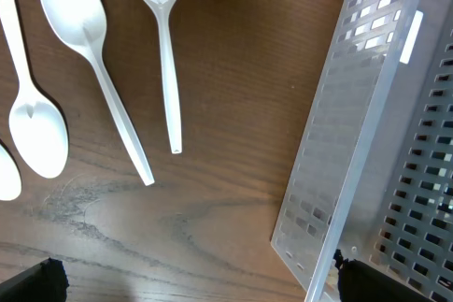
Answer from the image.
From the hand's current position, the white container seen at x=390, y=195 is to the right.
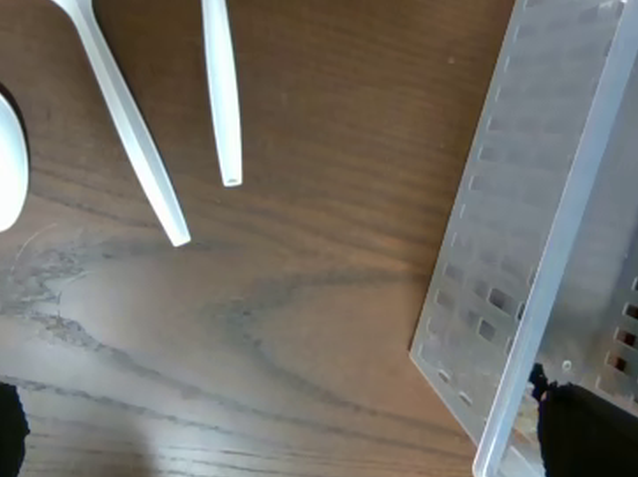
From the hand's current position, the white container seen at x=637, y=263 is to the right.
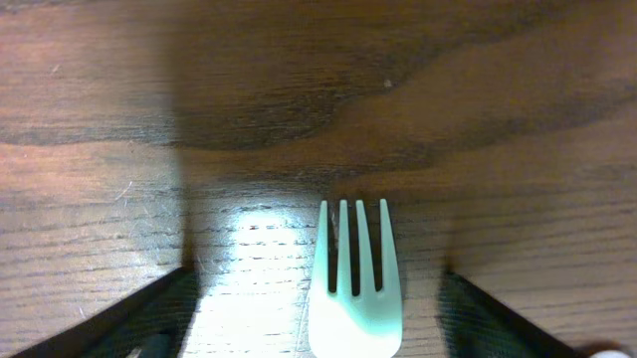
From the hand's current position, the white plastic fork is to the right.
